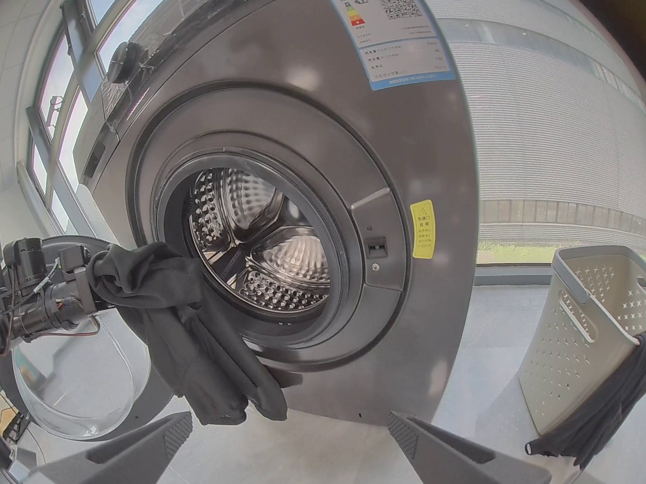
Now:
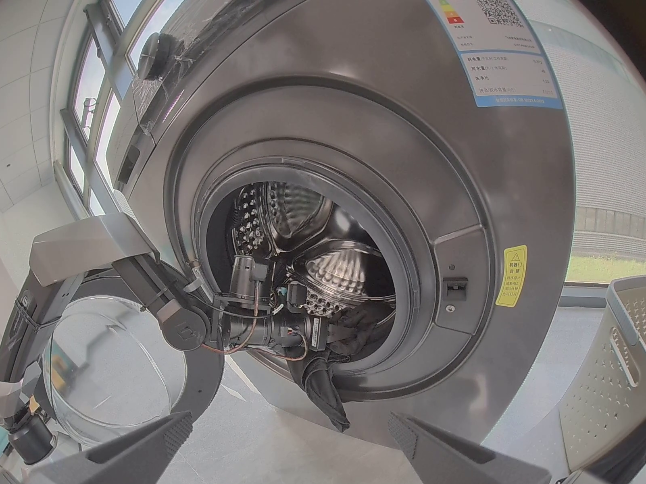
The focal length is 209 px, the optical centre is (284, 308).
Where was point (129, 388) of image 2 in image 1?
[95, 377]
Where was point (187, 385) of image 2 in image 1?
[151, 372]
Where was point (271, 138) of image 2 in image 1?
[216, 132]
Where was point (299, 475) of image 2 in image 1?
[270, 457]
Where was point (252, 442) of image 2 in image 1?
[222, 431]
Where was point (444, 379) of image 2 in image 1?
[385, 338]
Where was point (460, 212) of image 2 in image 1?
[370, 180]
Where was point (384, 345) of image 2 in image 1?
[325, 311]
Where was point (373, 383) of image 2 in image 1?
[324, 351]
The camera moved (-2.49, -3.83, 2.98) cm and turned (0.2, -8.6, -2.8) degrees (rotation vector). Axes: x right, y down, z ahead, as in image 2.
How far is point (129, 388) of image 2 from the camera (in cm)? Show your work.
In image 1: (95, 377)
Lens distortion: too large to triangulate
Depth by eye: about 35.2 cm
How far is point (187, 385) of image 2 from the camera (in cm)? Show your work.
In image 1: (151, 372)
Lens distortion: too large to triangulate
Depth by eye: about 40.9 cm
